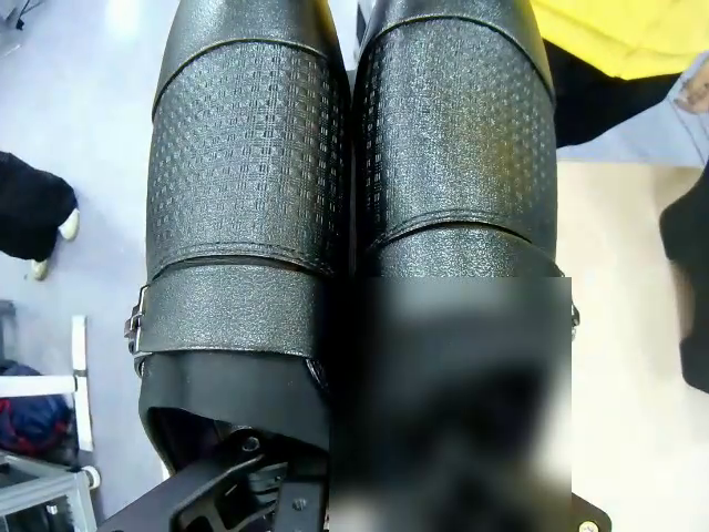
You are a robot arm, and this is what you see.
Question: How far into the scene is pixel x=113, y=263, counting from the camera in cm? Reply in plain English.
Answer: Pixel x=113, y=263 sits about 129.8 cm away.

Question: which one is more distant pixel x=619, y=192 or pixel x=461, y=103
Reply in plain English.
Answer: Pixel x=619, y=192.

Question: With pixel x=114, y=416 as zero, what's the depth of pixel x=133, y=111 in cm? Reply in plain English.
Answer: Roughly 21.6 cm farther from the camera.

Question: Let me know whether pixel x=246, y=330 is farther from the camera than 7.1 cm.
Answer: Yes.

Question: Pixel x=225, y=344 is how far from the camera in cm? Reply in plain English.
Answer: It's roughly 9.7 cm from the lens.

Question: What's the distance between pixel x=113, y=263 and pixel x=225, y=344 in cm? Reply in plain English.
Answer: That's roughly 147.4 cm.

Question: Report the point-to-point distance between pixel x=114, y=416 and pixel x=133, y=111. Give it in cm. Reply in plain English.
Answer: Somewhere around 121.1 cm.

